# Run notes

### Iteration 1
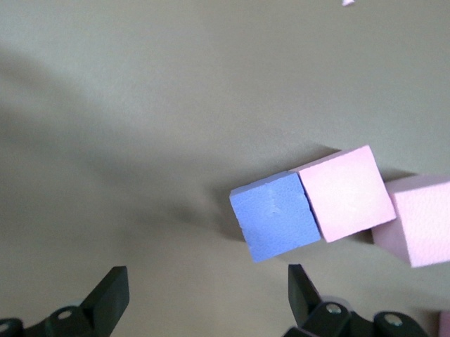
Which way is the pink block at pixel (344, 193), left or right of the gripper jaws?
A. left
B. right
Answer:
B.

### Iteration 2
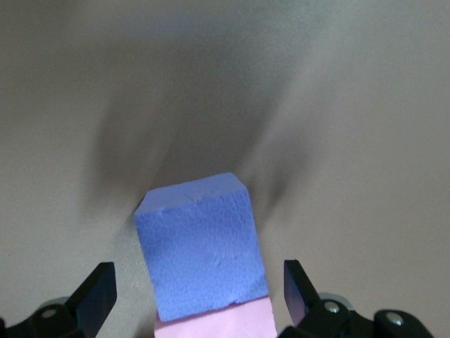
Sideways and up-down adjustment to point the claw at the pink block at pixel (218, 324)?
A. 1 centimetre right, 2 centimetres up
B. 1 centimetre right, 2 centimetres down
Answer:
B.
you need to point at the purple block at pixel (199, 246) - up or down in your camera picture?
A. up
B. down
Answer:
A.

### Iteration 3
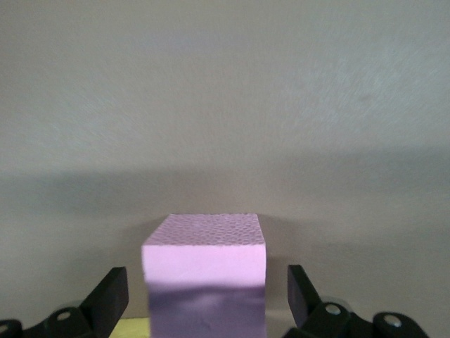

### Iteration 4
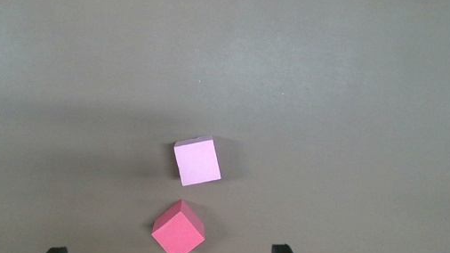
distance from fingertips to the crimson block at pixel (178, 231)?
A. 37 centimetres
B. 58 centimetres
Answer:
A.
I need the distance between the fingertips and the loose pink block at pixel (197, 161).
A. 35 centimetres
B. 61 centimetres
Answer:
A.
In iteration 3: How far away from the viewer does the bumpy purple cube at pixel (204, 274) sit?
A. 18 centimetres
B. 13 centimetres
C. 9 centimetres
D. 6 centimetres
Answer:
B.
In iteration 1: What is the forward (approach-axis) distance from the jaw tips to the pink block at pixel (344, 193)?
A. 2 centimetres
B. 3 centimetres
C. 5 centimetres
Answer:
C.
